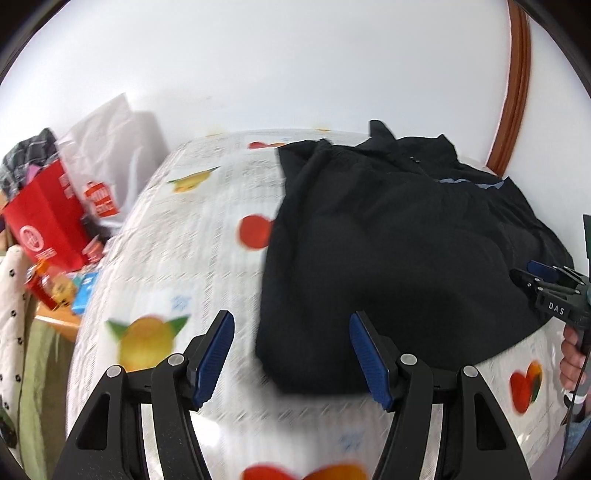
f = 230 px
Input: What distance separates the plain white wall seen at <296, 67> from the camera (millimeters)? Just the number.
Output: 349
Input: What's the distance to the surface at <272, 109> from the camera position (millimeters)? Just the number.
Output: 418
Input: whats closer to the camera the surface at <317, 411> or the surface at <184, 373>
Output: surface at <184, 373>
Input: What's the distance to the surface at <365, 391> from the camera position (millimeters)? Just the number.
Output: 123
